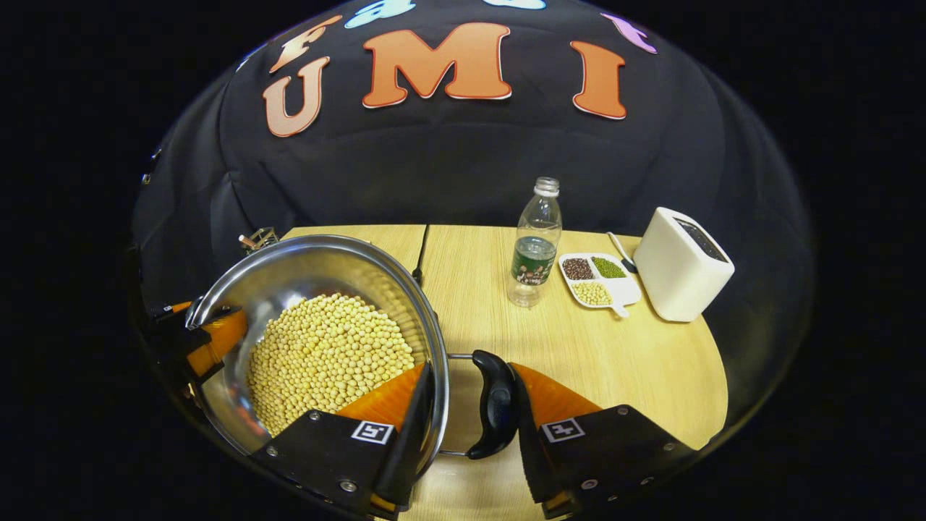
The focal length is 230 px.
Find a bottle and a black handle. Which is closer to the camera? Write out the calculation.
Bottle: at (541, 219), depth ≈ 26.7 cm
Black handle: at (496, 402), depth ≈ 9.4 cm
Depths: 9.4 < 26.7
Closer to the camera: black handle
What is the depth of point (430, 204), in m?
0.614
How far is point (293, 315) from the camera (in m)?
0.194
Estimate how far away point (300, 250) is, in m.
0.195
